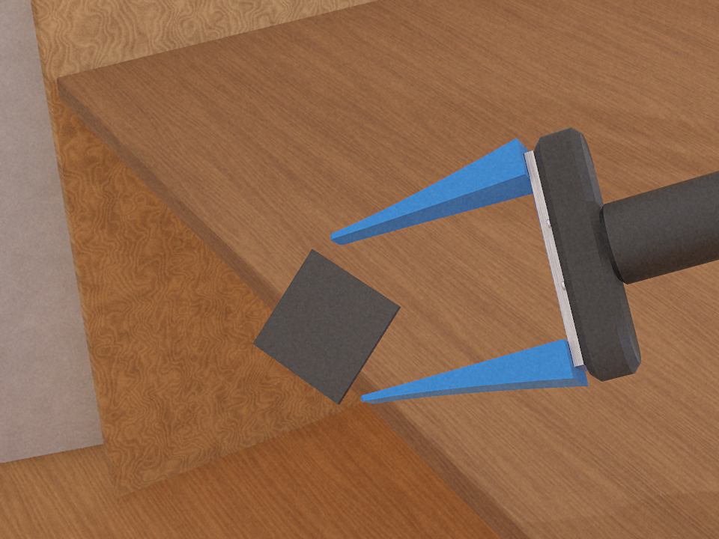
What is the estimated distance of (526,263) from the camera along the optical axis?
1213 millimetres

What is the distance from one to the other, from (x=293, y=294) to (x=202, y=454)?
126.7cm

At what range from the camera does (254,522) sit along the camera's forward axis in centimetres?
188.6

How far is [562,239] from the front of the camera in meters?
0.693

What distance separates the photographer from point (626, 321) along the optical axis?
68.1 cm

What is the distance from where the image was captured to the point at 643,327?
3.678 ft

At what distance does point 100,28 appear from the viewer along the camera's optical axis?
160.4cm

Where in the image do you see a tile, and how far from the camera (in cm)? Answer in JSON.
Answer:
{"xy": [326, 326], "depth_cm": 75.0}

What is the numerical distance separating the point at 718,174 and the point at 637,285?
0.511 metres

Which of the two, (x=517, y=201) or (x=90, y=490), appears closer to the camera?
(x=517, y=201)

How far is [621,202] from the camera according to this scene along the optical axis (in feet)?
2.260

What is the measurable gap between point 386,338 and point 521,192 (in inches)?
15.78

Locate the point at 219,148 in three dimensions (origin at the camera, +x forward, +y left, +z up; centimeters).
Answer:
(142.9, 14.9, 12.8)

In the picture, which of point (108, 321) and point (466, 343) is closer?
point (466, 343)

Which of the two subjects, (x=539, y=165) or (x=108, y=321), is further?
(x=108, y=321)

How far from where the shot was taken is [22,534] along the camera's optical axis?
188.0 centimetres

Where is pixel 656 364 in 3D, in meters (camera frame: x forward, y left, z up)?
(1.077, -0.237, -0.076)

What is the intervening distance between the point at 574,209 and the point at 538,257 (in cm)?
52.9
